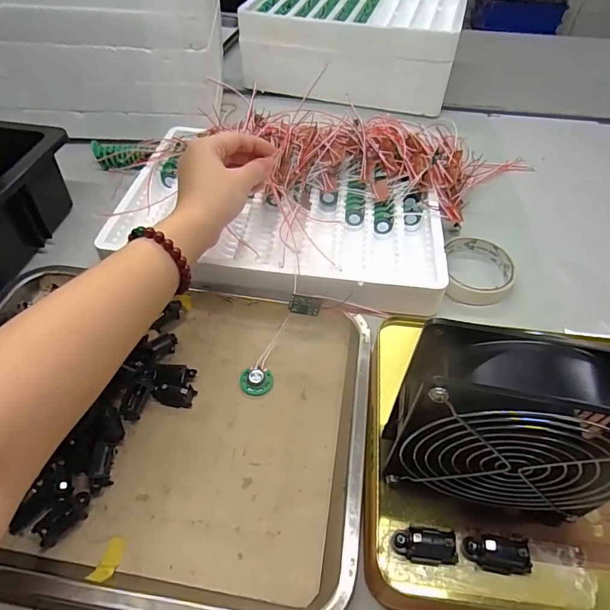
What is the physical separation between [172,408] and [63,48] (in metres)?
0.48

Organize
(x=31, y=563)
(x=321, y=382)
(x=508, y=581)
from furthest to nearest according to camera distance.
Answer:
(x=321, y=382), (x=31, y=563), (x=508, y=581)

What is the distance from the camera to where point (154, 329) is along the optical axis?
40.5cm

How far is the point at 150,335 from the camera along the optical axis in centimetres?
40.2

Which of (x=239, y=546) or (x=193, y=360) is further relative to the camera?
(x=193, y=360)

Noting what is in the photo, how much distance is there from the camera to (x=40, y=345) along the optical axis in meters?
0.23

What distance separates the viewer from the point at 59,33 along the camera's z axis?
535mm

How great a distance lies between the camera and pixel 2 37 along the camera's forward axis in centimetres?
52.8

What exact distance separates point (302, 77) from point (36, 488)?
68.2 cm

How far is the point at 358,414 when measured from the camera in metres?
0.34

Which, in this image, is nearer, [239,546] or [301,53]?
[239,546]

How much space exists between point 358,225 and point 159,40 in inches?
13.28

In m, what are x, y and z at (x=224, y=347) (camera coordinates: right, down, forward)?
(-0.075, 0.039, 0.397)

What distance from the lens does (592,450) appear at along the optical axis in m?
0.20

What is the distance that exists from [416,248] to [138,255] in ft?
0.92

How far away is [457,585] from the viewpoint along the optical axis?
24.3 centimetres

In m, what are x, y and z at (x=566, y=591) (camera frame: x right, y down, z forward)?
(0.146, 0.160, 0.241)

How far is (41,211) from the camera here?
0.46 meters

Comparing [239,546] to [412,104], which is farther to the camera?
[412,104]

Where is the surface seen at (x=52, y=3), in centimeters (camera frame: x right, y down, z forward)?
(-29.9, -35.7, 51.1)

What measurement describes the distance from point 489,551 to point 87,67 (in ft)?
2.18

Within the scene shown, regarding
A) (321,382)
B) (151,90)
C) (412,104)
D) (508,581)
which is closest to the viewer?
(508,581)
